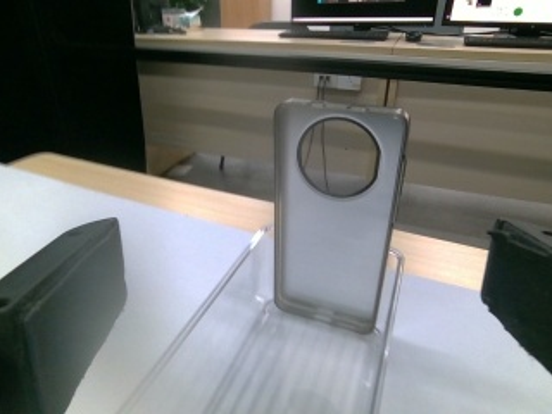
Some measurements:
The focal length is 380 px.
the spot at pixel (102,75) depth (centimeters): 118.1
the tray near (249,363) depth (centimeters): 25.6
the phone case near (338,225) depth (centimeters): 24.9
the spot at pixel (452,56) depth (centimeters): 111.7
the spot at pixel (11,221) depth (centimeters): 41.4
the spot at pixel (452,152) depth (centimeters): 135.1
